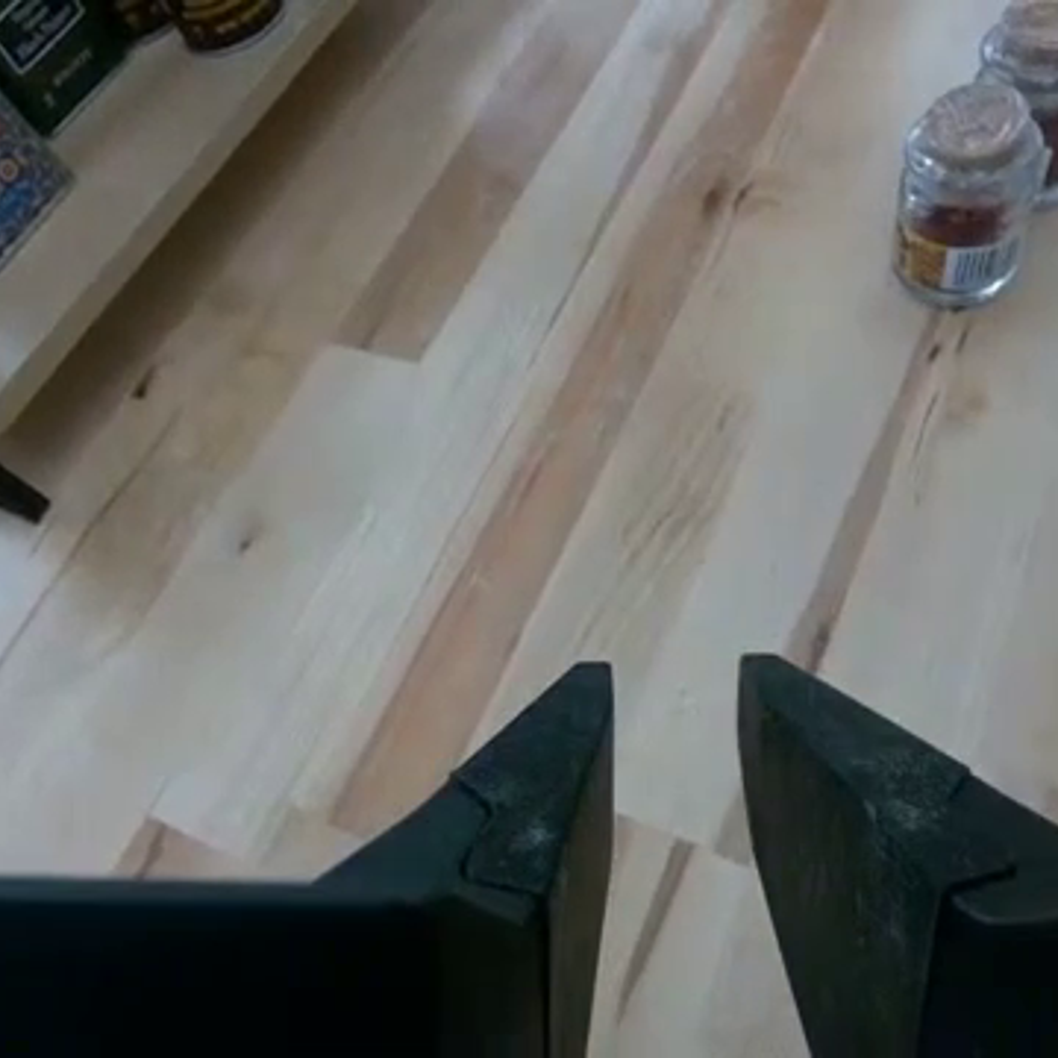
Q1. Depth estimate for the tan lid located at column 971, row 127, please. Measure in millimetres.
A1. 277 mm, roughly.

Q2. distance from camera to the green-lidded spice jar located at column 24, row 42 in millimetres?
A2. Roughly 388 mm.

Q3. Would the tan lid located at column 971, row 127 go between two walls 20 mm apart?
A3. no

